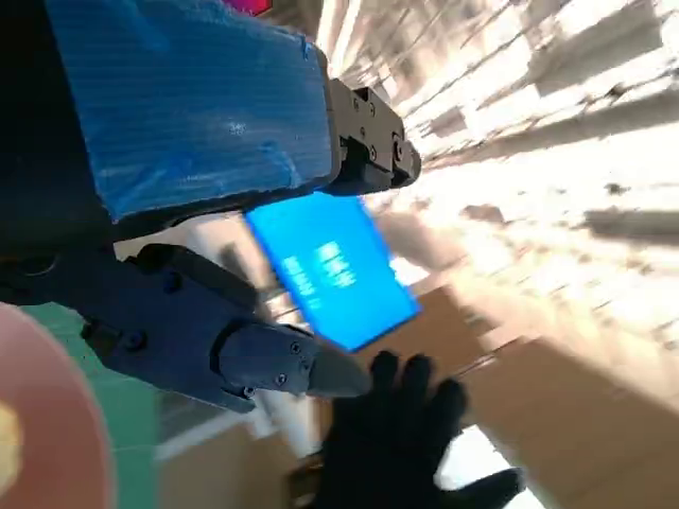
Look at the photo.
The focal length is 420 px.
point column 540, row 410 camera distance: 2.88 m
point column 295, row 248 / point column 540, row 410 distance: 2.48 m
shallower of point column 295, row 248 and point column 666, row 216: point column 295, row 248
